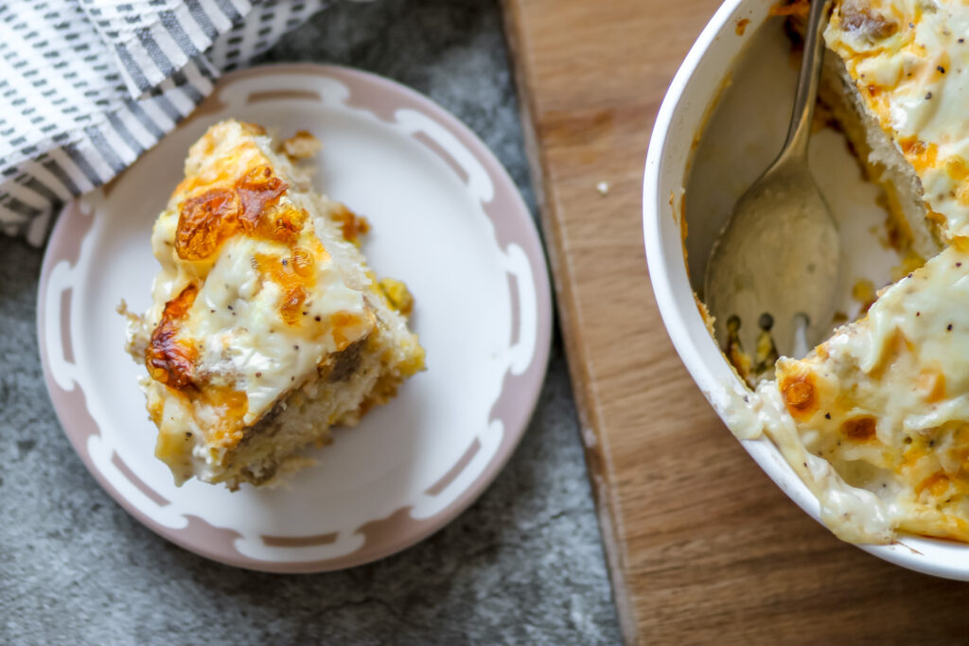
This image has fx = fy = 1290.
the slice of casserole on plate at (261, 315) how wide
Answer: Something like 86mm.
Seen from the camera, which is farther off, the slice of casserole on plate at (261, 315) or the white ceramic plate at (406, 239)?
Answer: The white ceramic plate is further.
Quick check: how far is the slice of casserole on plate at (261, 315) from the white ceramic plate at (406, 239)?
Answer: My estimate is 86mm.
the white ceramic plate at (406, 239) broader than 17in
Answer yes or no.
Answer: no
